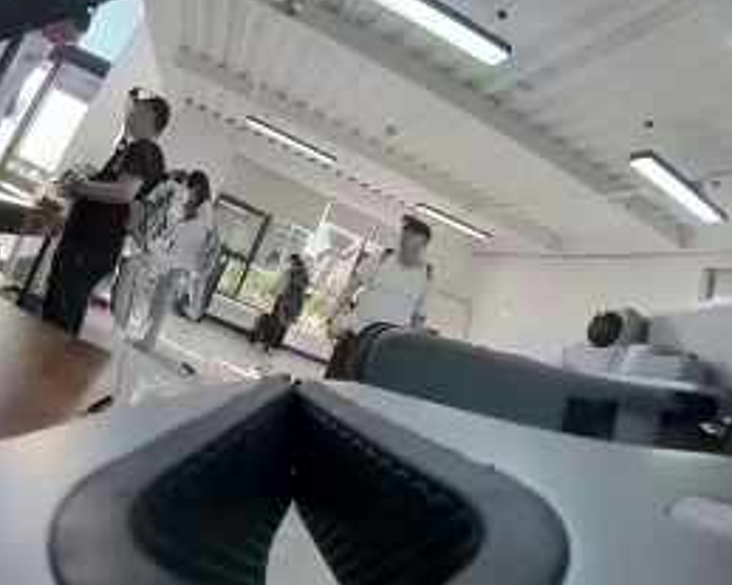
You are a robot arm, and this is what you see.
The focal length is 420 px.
> Does the camera see pixel (453, 32) at a greater distance than pixel (340, 43)?
[a] Yes [b] No
b
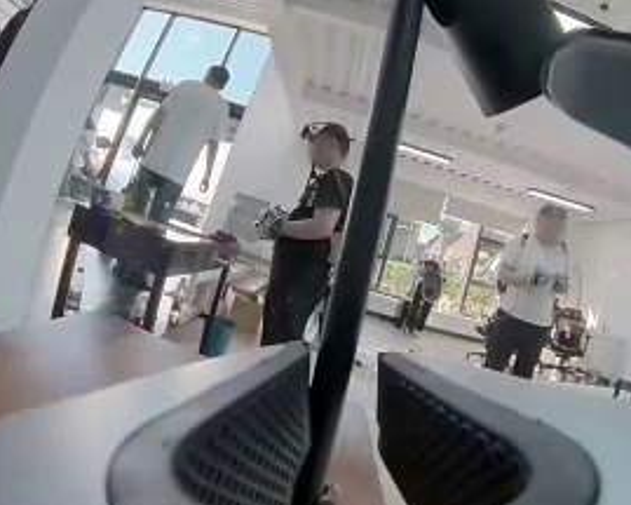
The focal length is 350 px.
> Does the camera see the stem near (362, 214) at a greater distance than pixel (167, 311)?
[a] No [b] Yes
a
